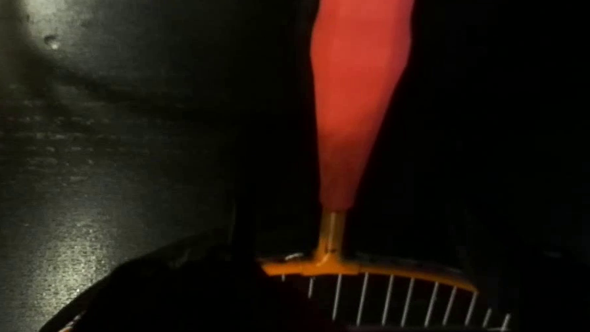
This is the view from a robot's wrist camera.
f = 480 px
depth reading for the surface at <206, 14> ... 14 centimeters
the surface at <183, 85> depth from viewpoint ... 15 centimeters
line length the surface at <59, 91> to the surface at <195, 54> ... 4 centimeters
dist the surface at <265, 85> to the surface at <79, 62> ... 6 centimeters
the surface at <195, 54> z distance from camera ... 14 centimeters
